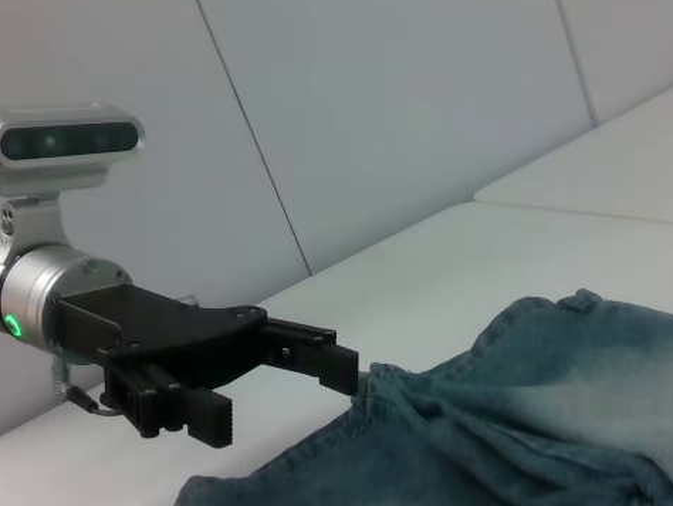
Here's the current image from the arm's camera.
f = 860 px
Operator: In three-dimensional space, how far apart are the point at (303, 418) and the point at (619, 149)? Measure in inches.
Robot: 19.5in
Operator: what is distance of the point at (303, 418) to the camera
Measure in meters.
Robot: 0.613m
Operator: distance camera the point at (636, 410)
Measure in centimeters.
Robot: 43.2cm
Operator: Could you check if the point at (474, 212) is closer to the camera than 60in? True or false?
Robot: true
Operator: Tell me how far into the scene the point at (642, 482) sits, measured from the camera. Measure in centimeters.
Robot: 37.8cm
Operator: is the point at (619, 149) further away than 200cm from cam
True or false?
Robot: false
